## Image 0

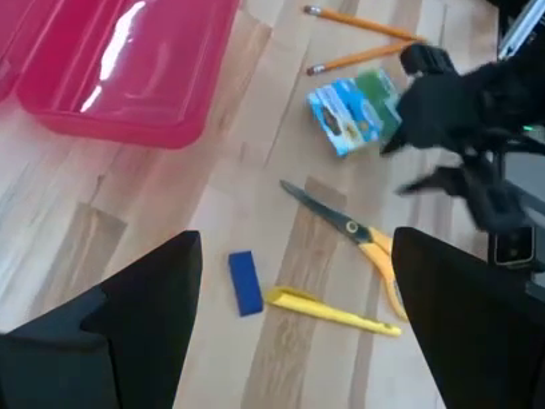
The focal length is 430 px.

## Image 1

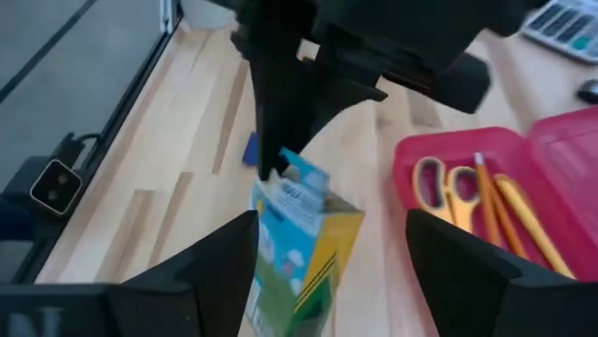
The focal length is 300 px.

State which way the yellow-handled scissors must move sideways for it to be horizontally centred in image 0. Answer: left
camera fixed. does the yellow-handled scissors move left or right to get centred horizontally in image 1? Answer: left
